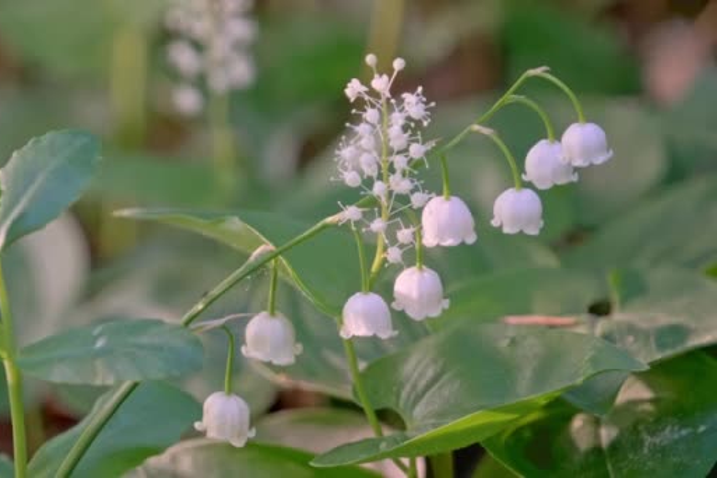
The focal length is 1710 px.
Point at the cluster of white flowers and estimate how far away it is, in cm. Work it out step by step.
Pixel: (393, 194)
Endpoints: (197, 424), (594, 125)
Apparent size = √((594 − 197)² + (424 − 125)²) = 497 px
Physical size ≈ 6.8 cm
Distance = focal length × physical size / apparent size = 1710 × 6.8 / 497 = 23.4 cm
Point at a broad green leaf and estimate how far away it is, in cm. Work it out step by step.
Pixel: (474, 386)
Endpoints: (315, 461), (625, 352)
Apparent size = √((625 − 315)² + (461 − 352)²) = 329 px
Physical size ≈ 4.7 cm
Distance = focal length × physical size / apparent size = 1710 × 4.7 / 329 = 24.4 cm
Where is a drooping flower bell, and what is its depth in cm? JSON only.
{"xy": [227, 419], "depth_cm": 23.9}
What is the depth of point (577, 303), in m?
0.28
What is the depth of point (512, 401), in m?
0.23
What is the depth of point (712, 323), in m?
0.26
